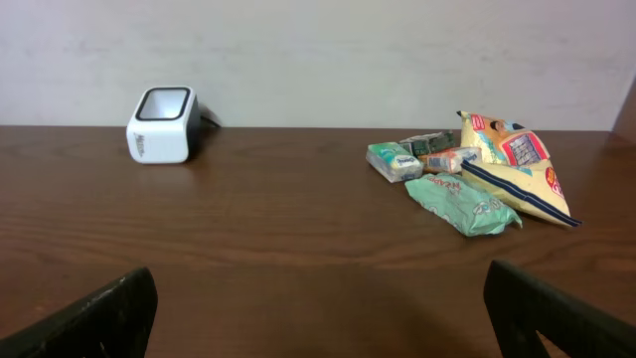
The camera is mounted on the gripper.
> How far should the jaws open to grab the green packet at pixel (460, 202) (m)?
0.049 m.
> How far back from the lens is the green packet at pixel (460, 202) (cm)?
35.6 cm.
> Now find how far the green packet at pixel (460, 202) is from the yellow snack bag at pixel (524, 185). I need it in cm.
7.2 cm.
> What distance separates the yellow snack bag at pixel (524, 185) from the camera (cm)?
35.3 cm.
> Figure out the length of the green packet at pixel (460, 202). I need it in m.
0.104 m.
